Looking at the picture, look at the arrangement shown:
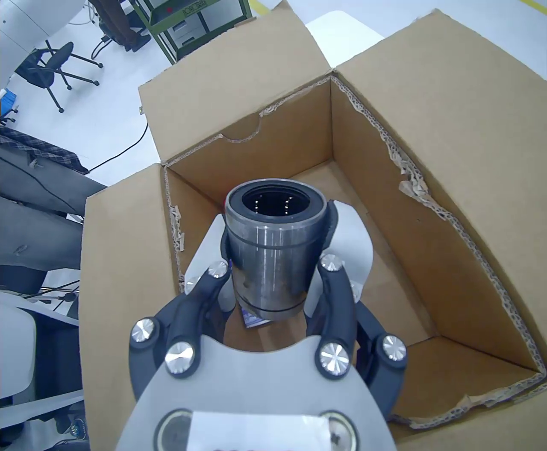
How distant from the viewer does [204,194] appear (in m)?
0.32

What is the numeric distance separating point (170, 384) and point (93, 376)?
0.21m

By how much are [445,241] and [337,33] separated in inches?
23.43

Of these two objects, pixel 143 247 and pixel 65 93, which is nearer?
pixel 143 247

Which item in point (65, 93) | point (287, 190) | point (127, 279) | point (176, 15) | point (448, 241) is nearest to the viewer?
point (287, 190)

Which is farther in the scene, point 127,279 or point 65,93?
point 65,93

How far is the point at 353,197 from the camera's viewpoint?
316 millimetres

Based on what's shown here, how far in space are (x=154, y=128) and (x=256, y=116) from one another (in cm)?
13.8

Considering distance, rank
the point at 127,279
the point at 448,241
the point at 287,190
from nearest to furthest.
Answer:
the point at 287,190 < the point at 448,241 < the point at 127,279

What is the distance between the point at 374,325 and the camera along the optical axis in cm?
7.8

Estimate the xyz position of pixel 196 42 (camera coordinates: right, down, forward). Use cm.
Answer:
(-53.1, -137.6, 152.3)

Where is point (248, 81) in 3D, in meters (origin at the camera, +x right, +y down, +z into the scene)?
(-0.019, -0.162, 0.237)

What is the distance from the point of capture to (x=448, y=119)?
0.494 ft

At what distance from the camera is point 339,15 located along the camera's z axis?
1.647 feet

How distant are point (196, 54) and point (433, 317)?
0.45 m

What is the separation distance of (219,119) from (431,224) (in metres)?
0.24

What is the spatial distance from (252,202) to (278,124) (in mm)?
170

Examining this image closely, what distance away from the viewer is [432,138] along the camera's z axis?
0.15 m

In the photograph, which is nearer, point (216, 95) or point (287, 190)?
point (287, 190)

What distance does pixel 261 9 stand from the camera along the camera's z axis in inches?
68.74

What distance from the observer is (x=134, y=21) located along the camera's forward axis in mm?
2018

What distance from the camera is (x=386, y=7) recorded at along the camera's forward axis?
1.39m

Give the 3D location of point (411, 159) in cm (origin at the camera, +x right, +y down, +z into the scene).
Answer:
(12.2, -4.8, 16.1)
